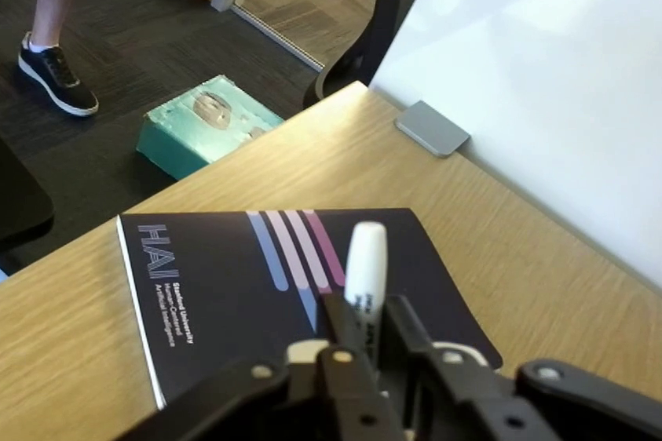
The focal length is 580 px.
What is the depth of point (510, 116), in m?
0.488
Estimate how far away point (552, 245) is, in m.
0.464
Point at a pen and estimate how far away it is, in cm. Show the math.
Position in the image: (366, 254)
Edges: (344, 290), (385, 293)
Size in the image = sqrt((385 - 344)^2 + (293 - 290)^2) = 41 px
Real size: about 1.1 cm
Depth = focal length * real size / size in the image = 580 * 1.1 / 41 = 15.6 cm
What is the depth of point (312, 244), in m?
0.362
